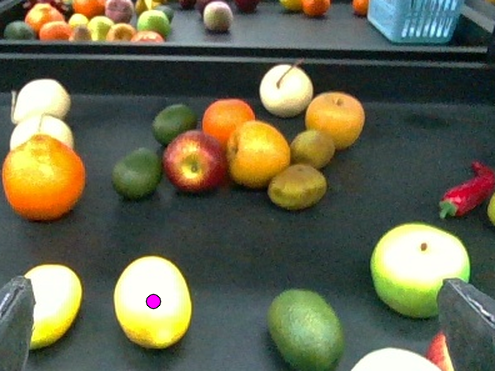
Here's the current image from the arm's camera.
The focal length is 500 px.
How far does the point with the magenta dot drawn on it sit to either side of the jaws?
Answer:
Just about 4 cm left.
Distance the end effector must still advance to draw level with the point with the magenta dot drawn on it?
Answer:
Close to 24 cm.
